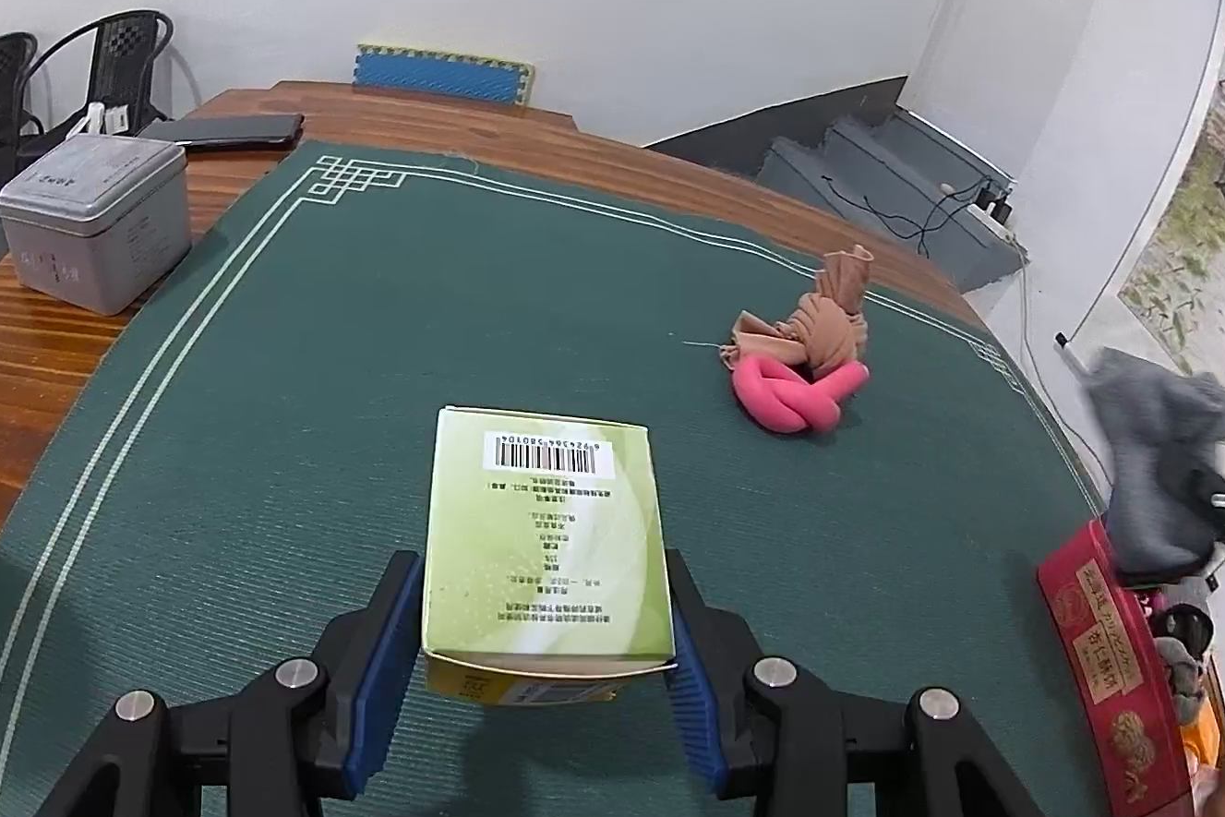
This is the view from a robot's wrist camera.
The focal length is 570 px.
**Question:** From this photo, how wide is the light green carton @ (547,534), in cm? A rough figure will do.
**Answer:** Roughly 4 cm.

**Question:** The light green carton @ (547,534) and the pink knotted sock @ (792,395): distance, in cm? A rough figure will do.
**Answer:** My estimate is 22 cm.

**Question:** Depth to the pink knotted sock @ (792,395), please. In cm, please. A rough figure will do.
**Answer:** Somewhere near 27 cm.

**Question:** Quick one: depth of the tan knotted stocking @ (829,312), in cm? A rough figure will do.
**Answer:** That's 30 cm.

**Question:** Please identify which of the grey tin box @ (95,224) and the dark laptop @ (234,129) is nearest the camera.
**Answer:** The closer one is the grey tin box.

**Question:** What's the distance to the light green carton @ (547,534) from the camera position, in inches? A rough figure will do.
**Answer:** It's roughly 4 in from the lens.

